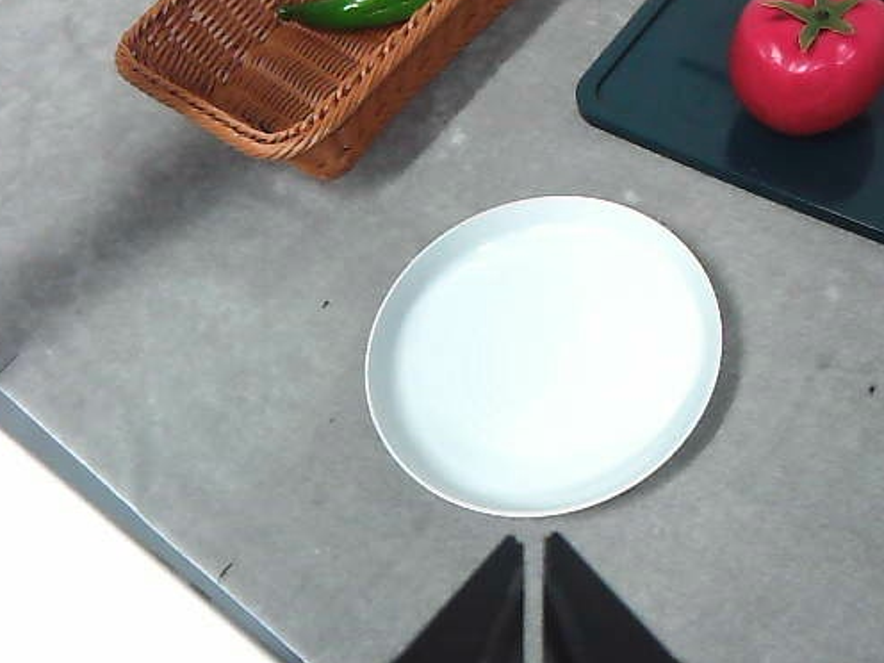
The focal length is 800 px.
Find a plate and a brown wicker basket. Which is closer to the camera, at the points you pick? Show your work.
Plate: at (544, 353), depth ≈ 42.2 cm
Brown wicker basket: at (291, 93), depth ≈ 55.1 cm
Compare the depths: 42.2 < 55.1
Answer: plate
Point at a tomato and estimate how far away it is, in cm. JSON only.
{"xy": [813, 40], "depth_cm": 39.5}
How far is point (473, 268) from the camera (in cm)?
45.6
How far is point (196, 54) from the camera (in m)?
0.557
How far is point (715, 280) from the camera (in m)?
0.426
